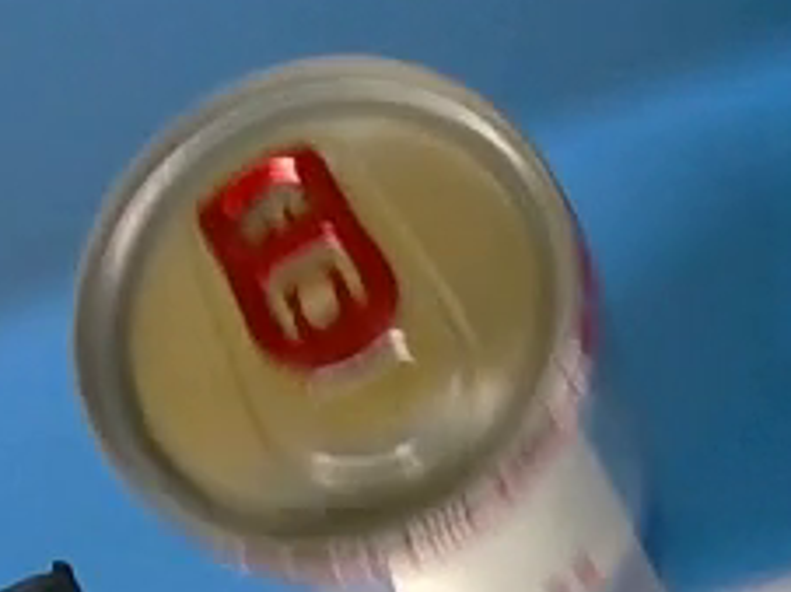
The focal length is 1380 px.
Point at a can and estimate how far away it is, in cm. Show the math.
Pixel: (341, 362)
Endpoints: (105, 451), (598, 328)
Size in the image = sqrt((598 - 105)^2 + (451 - 328)^2) = 508 px
Real size: about 4.9 cm
Distance from the camera = focal length * real size / size in the image = 1380 * 4.9 / 508 = 13.3 cm
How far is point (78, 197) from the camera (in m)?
0.301
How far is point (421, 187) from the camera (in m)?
0.136
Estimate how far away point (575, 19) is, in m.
0.291
